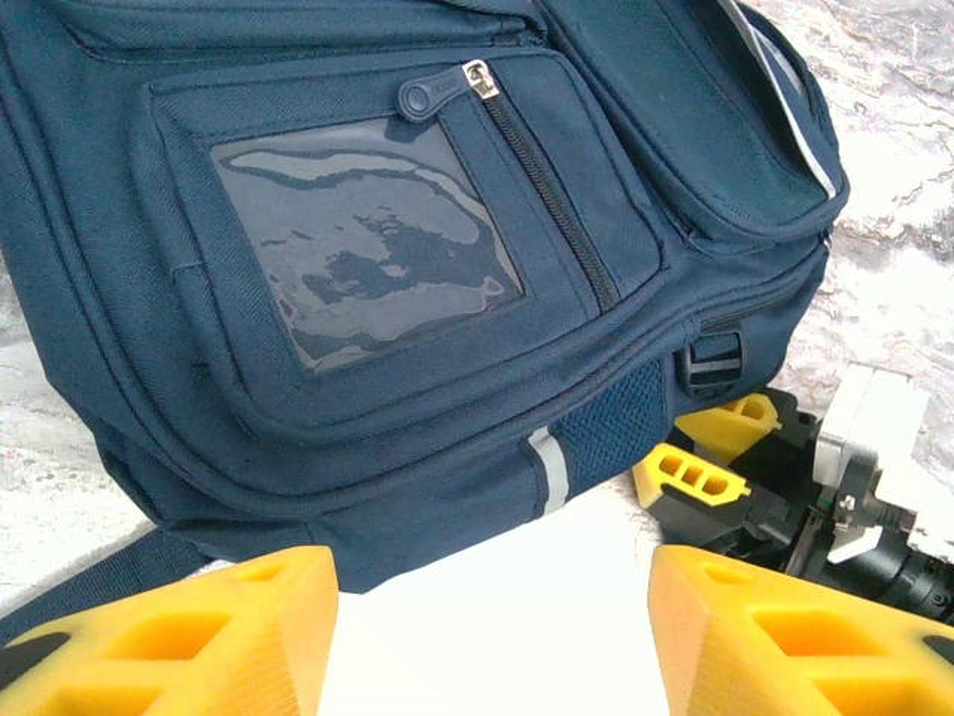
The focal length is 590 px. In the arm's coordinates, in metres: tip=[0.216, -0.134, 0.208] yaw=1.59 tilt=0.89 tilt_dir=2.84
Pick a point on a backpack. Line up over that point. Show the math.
Backpack: at (376, 275)
Going straight down, the gripper lands at: (358, 580)
Offset right in the picture ≈ -0.009 m, after correcting for the viewing angle (in raw pixels, the point is right of the landing spot)
Offset up in the picture ≈ 0.092 m
Picture right, in the arm's axes = (cos(yaw), sin(yaw)) = (cos(1.59), sin(1.59)) = (-0.019, 1.000)
Picture up, in the arm's axes = (-sin(yaw), cos(yaw)) = (-1.000, -0.019)
Move = offset right × picture right + offset up × picture up = -0.009 × (-0.019, 1.000) + 0.092 × (-1.000, -0.019) = (-0.092, -0.011) m
Goal = tip + move = (0.216, -0.134) + (-0.092, -0.011) = (0.124, -0.145) m
Distance to move = √((-0.092)² + (-0.011)²) = 0.093 m
Lined up already (within 0.02 m)? 0.093 ≥ 0.02, so no
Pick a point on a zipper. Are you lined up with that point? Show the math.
Zipper: at (422, 97)
Going straight down, the gripper lands at: (358, 580)
Offset right in the picture ≈ 0.002 m
Offset up in the picture ≈ 0.164 m
Picture right, in the arm's axes = (cos(yaw), sin(yaw)) = (cos(1.59), sin(1.59)) = (-0.019, 1.000)
Picture up, in the arm's axes = (-sin(yaw), cos(yaw)) = (-1.000, -0.019)
Move = offset right × picture right + offset up × picture up = 0.002 × (-0.019, 1.000) + 0.164 × (-1.000, -0.019) = (-0.164, -0.001) m
Goal = tip + move = (0.216, -0.134) + (-0.164, -0.001) = (0.052, -0.135) m
Distance to move = √((-0.164)² + (-0.001)²) = 0.164 m
Lined up (within 0.02 m)? 0.164 ≥ 0.02, so no
